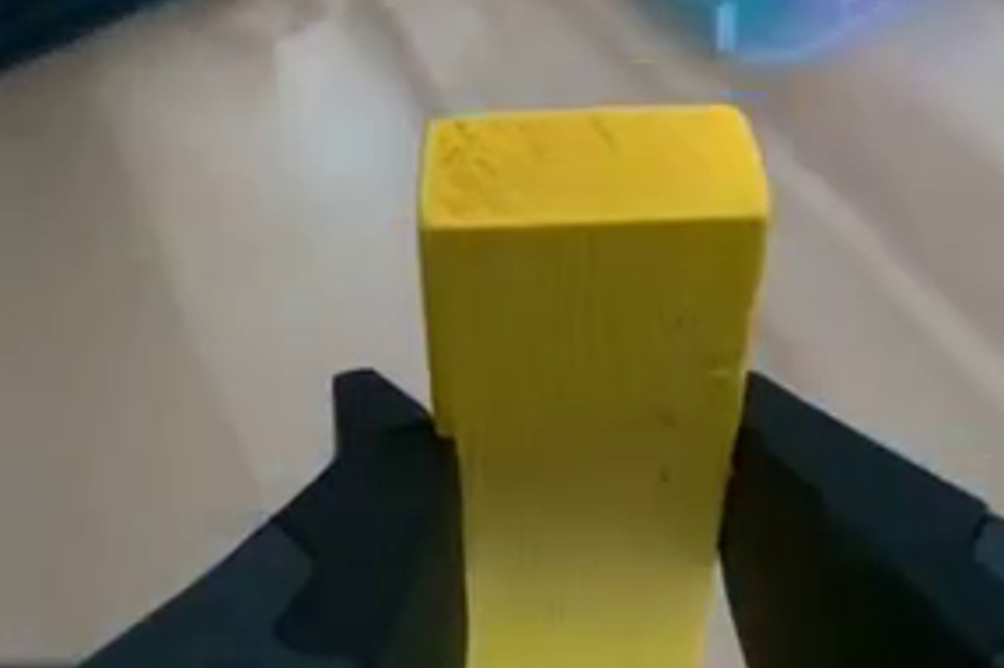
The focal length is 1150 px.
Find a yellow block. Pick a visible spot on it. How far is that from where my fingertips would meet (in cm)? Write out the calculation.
Where the fingertips would meet: pixel (594, 443), depth ≈ 10.9 cm
Yellow block: pixel (592, 215), depth ≈ 7.9 cm
Forward = object depth - fingertip depth = 7.9 - 10.9 = -3.0 cm
Right of the fingertips ≈ -0.3 cm
Down from the fingertips ≈ -2.1 cm
Distance = sqrt(forward^2 + right^2 + down^2) = sqrt((-3.0)^2 + (-0.3)^2 + (-2.1)^2) = 3.7 cm
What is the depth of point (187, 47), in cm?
45.8
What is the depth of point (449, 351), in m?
0.086
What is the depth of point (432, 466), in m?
0.084
